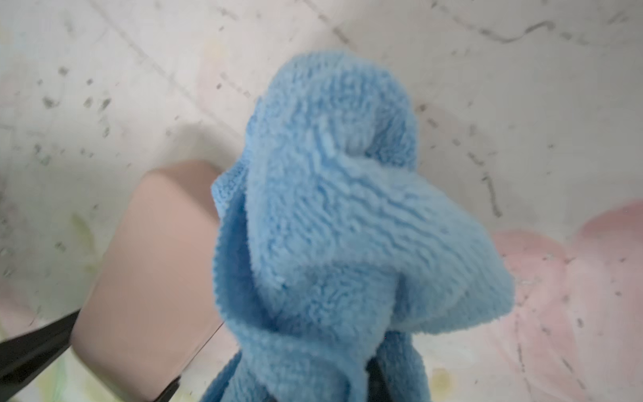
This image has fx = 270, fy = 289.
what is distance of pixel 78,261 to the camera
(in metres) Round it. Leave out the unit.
0.20
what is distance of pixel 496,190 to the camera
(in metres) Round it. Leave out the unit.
0.11
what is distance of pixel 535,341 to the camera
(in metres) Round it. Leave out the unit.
0.13
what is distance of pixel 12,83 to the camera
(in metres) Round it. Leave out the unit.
0.17
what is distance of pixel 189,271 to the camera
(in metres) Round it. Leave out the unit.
0.14
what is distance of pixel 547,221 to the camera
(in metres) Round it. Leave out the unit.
0.11
